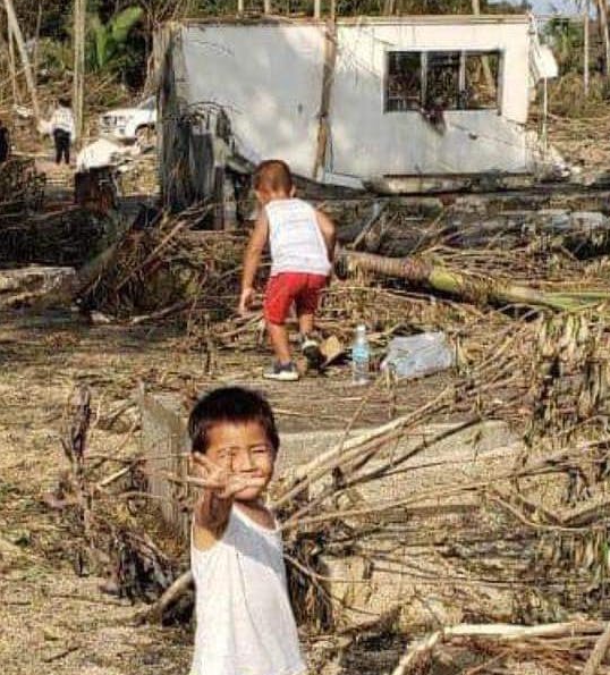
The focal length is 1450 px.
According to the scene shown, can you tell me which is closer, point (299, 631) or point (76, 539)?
point (299, 631)

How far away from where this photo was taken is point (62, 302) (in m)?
11.7

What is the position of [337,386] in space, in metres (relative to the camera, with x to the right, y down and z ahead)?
(0.15, 0.23, 6.82)

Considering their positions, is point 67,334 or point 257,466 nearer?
point 257,466

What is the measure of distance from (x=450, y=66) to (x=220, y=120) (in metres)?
6.47

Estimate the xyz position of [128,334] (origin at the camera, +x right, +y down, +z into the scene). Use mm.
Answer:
(-1279, -24, 10499)

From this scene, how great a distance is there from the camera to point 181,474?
204 inches

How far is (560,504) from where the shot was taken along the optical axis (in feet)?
17.2

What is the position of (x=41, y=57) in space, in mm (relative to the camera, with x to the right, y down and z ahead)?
(-8044, -8556, 43866)

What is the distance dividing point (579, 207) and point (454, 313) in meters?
8.22

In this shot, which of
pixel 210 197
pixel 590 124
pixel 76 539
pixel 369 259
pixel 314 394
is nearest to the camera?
pixel 76 539

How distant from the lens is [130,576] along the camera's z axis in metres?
4.91

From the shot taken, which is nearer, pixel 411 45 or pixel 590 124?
pixel 411 45

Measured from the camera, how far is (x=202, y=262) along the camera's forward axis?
1075 centimetres

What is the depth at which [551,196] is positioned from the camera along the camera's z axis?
1807 centimetres

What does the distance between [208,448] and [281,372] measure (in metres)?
3.97

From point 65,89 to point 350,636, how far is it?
38.6m

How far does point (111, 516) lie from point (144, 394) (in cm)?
70

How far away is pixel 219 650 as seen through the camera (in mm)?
3277

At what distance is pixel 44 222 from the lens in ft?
46.2

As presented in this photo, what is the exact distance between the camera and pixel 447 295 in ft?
31.0

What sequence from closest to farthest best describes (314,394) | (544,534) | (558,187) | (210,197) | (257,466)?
(257,466)
(544,534)
(314,394)
(210,197)
(558,187)

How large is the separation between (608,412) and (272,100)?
1671 centimetres
